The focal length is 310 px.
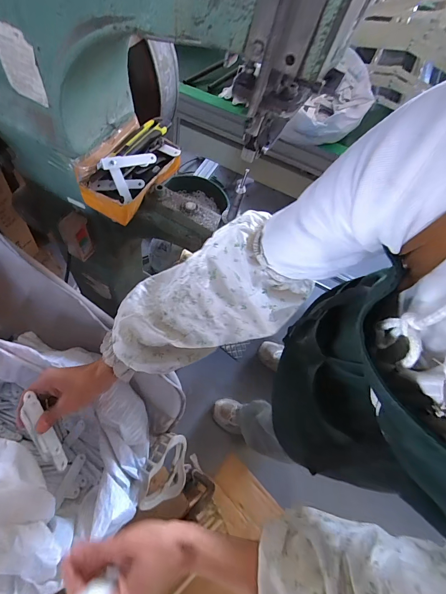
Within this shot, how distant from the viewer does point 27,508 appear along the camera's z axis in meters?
0.35

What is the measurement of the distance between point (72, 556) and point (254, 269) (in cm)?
34.7

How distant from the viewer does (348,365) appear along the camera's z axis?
49.3cm

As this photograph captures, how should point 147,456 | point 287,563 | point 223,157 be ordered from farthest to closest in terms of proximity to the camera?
1. point 223,157
2. point 147,456
3. point 287,563

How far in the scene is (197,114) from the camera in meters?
0.88

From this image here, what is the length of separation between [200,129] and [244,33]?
768 mm

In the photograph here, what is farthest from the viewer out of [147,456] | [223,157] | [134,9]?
[223,157]

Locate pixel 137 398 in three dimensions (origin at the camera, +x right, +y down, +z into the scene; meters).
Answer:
(-0.147, 0.158, 0.496)

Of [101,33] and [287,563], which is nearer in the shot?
[101,33]

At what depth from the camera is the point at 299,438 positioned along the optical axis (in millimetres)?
656

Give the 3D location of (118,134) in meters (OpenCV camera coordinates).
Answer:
(-0.195, -0.298, 0.499)

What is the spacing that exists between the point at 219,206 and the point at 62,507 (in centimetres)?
62.5

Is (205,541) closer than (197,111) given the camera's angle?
Yes

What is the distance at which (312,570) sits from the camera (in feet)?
1.14

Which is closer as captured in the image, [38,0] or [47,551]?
[38,0]

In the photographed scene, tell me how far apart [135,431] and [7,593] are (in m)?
0.22

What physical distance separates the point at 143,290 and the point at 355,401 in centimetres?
33.3

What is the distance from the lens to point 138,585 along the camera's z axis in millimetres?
305

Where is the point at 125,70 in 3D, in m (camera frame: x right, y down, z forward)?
(-0.163, -0.375, 0.442)

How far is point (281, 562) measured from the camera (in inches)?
13.44

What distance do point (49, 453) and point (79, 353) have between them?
143 millimetres

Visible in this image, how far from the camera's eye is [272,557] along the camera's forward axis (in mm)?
340

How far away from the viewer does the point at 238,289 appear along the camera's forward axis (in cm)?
38.6
